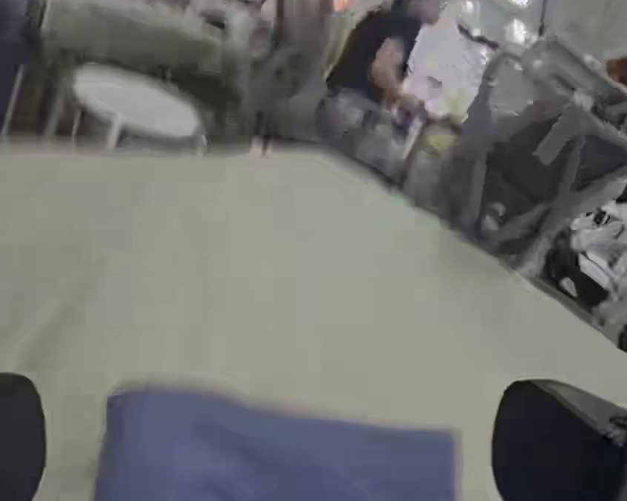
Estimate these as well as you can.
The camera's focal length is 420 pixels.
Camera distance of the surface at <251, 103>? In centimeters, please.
Maybe 138.2 centimeters.
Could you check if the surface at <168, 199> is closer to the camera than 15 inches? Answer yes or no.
No
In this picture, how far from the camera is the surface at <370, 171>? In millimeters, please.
Somewhere near 1406 millimeters.
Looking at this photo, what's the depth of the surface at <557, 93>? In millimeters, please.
The depth is 945 millimeters.
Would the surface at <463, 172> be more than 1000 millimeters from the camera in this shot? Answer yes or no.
Yes
